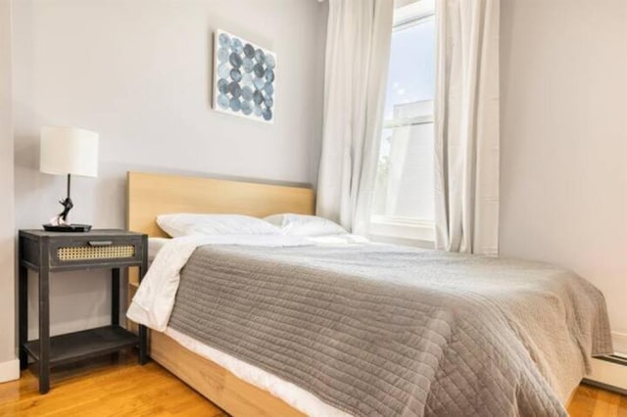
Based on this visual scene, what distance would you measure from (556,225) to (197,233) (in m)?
2.03

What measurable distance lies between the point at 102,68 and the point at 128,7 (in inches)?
16.1

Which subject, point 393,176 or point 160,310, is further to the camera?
point 393,176

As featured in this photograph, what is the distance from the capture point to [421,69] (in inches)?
114

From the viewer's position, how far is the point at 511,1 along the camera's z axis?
7.68 feet

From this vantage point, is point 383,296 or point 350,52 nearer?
point 383,296

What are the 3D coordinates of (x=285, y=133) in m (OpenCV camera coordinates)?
(-0.23, -0.63, 3.18)

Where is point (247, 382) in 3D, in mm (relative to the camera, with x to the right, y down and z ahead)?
(-239, 628, 1377)

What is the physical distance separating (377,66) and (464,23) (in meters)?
0.71

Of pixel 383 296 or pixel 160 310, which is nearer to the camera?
pixel 383 296

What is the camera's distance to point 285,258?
151cm

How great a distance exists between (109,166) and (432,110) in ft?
7.19

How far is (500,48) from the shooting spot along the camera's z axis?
2.38m

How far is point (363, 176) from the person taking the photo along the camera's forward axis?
2963 millimetres

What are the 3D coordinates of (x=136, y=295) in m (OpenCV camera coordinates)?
(-0.87, 0.42, 1.87)

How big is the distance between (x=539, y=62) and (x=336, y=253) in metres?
1.67

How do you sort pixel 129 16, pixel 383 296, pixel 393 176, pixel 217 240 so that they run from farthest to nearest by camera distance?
pixel 393 176 > pixel 129 16 > pixel 217 240 > pixel 383 296

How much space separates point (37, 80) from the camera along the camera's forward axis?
194 cm

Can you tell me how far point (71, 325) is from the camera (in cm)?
208

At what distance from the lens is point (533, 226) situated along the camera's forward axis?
88.9 inches

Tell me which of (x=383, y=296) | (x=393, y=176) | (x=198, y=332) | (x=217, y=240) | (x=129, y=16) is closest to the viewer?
(x=383, y=296)

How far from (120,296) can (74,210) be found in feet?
1.83

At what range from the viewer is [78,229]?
72.6 inches
